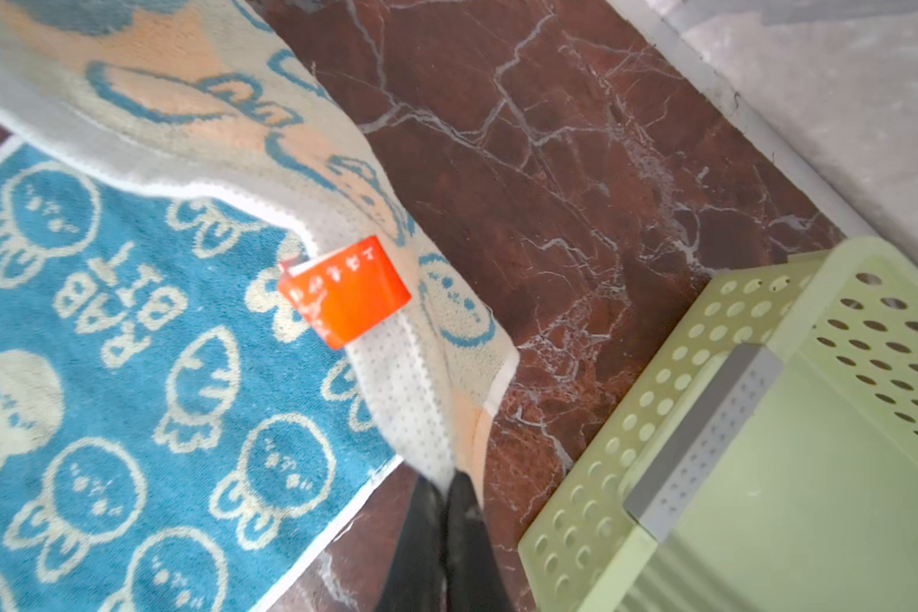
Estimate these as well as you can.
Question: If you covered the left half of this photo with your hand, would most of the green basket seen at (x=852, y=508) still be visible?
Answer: yes

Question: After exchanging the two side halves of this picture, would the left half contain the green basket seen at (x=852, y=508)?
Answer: yes

